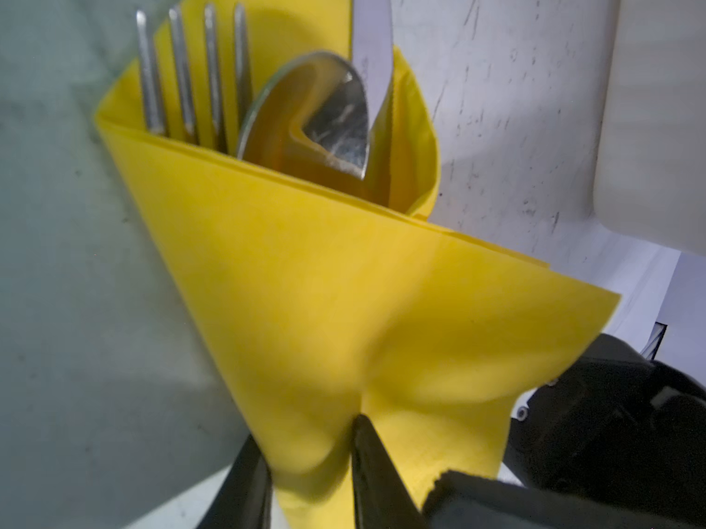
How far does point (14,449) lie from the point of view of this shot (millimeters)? 55mm
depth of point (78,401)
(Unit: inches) 2.4in
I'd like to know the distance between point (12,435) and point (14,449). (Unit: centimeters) 0.3cm
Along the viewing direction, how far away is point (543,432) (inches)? 5.4in
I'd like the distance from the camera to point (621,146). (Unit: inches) 6.8in
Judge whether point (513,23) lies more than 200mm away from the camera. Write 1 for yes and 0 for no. 0
